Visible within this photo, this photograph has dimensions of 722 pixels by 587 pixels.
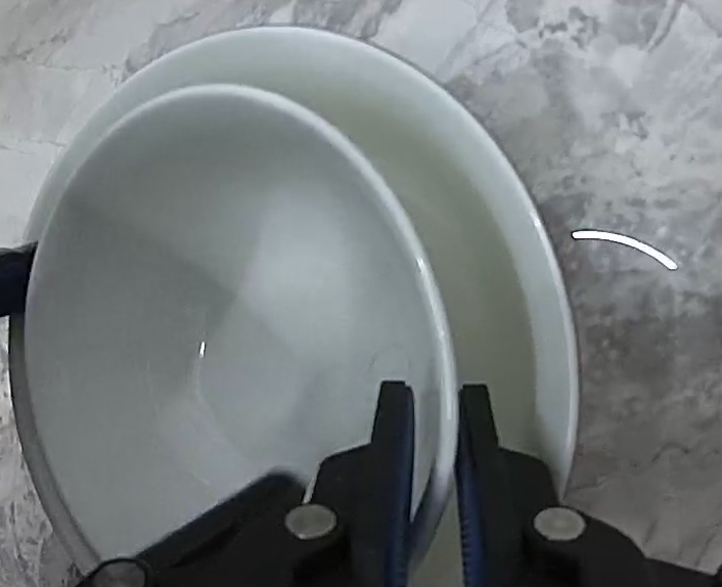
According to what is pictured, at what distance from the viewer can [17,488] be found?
25.6 centimetres

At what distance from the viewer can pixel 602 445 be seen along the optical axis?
5.94 inches

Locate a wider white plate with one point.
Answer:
(493, 211)

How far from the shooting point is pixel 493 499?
0.082 meters

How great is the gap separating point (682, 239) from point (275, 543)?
124 mm

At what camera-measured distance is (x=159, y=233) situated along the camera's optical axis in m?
0.151

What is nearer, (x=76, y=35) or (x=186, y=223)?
(x=186, y=223)

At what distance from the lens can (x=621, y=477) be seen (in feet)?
0.487

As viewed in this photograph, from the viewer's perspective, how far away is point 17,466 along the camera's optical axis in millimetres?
256

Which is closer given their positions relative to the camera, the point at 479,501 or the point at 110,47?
the point at 479,501

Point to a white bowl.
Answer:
[228,291]

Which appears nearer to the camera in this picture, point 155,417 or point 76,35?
point 155,417

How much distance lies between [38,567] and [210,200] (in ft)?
0.729

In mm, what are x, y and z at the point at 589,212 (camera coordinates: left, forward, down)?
(-59, 154, -21)

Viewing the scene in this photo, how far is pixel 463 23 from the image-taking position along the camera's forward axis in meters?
0.170

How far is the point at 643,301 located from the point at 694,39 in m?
0.073

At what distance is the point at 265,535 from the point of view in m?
0.075

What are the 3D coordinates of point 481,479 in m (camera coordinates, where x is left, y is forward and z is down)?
(-0.017, 0.086, 0.027)

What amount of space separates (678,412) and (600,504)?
0.104 feet
